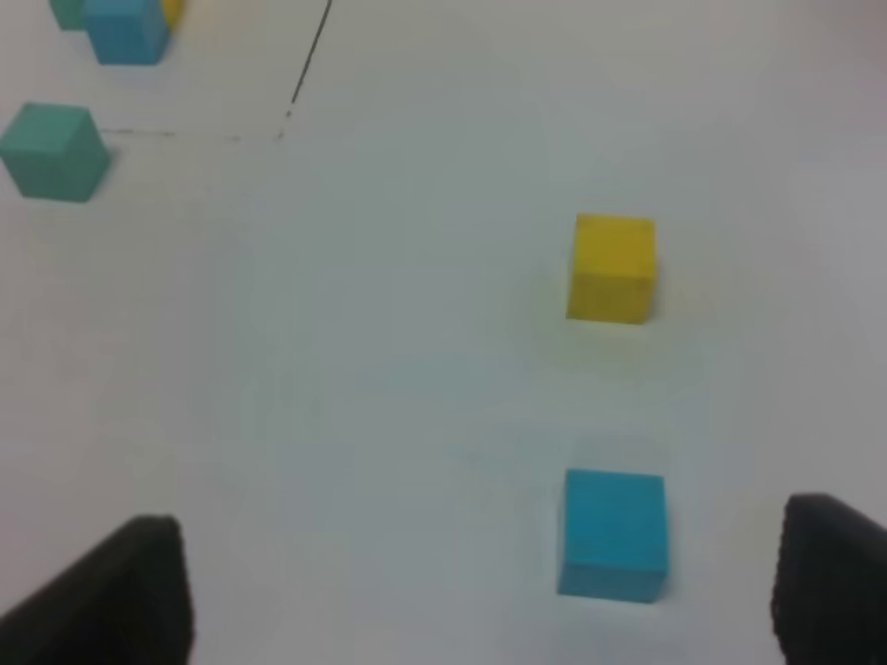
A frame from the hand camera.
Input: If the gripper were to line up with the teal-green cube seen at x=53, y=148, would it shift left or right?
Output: left
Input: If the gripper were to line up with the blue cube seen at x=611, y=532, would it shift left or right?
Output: right
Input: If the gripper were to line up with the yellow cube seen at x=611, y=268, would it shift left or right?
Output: right
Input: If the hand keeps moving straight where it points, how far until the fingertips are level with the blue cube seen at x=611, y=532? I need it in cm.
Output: 17.1 centimetres
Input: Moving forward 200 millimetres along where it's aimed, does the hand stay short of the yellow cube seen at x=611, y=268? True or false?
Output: true
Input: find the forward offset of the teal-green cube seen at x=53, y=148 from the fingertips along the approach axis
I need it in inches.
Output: 14.6 inches
